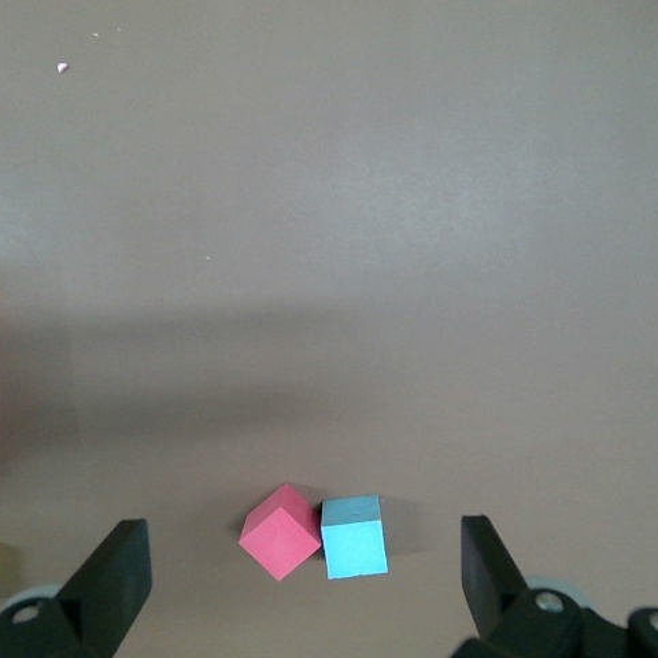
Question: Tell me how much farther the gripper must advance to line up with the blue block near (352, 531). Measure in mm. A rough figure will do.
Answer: 352

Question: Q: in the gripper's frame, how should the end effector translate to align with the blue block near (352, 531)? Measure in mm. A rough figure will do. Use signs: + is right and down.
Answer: [+25, +184]

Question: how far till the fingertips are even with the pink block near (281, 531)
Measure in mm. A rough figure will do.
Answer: 349

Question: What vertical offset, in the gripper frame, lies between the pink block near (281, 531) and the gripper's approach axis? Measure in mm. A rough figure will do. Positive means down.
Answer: +182

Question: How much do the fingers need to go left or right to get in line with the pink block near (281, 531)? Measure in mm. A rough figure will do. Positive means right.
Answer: -46

